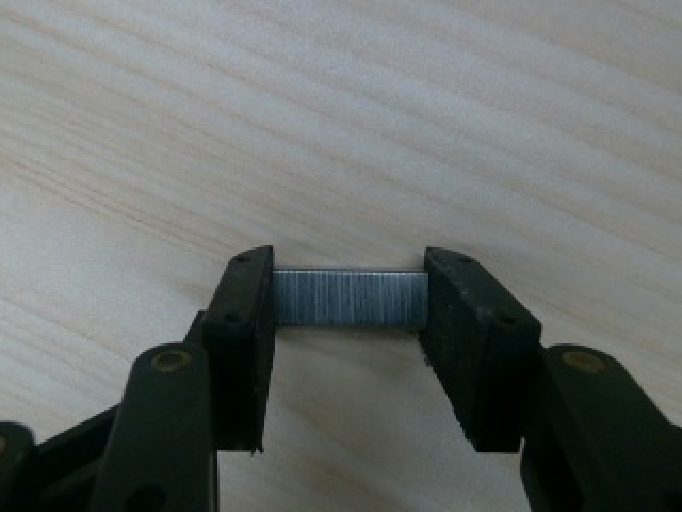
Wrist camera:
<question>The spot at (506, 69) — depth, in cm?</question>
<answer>11 cm</answer>
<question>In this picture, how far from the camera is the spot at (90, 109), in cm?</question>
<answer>11 cm</answer>
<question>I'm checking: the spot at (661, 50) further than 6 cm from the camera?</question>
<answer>yes</answer>
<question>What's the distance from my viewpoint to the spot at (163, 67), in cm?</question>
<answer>11 cm</answer>
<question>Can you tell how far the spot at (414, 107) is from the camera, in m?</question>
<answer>0.11 m</answer>
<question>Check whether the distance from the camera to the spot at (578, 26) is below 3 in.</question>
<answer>no</answer>
